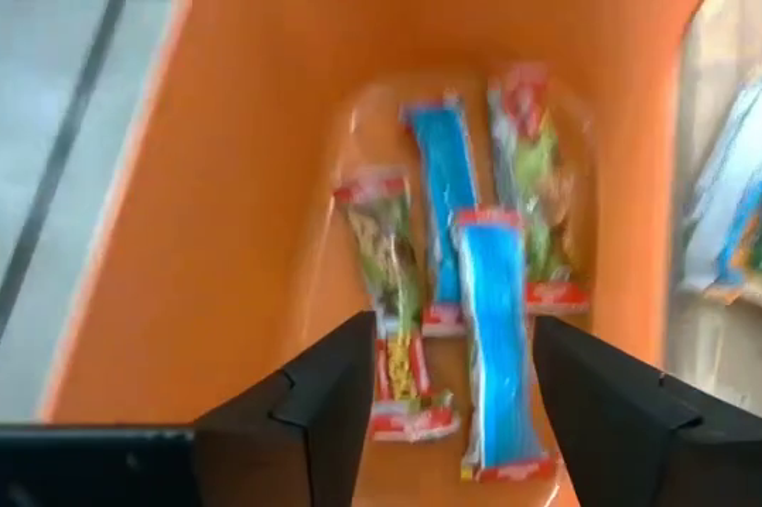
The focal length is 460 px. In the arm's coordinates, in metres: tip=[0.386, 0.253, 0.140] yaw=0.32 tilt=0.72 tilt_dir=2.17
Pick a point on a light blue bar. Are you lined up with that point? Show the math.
Light blue bar: at (496, 339)
Where the gripper would land if lowered vertically: (499, 374)
Error right in the image ~ 0.000 m
Error up in the image ~ 0.015 m
Image right, in the arm's axes = (cos(yaw), sin(yaw)) = (cos(0.32), sin(0.32)) = (0.949, 0.315)
Image up, in the arm's axes = (-sin(yaw), cos(yaw)) = (-0.315, 0.949)
Move = error right * image right + error up * image up = 0.000 * (0.949, 0.315) + 0.015 * (-0.315, 0.949) = (-0.005, 0.014) m
Goal = tip + move = (0.386, 0.253) + (-0.005, 0.014) = (0.381, 0.267) m
Distance to move = sqrt((-0.005)**2 + 0.014**2) = 0.015 m
Lined up (within 0.02 m)? 0.015 < 0.02, so yes
